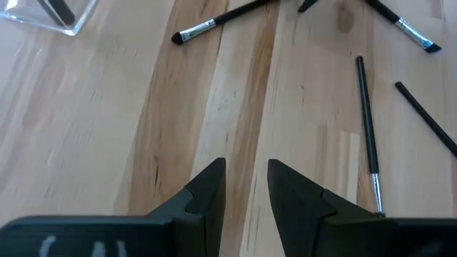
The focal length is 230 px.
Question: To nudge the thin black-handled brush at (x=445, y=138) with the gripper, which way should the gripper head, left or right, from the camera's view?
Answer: right

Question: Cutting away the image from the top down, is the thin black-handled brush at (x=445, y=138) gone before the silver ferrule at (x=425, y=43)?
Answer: no

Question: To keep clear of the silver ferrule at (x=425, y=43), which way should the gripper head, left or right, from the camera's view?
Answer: left

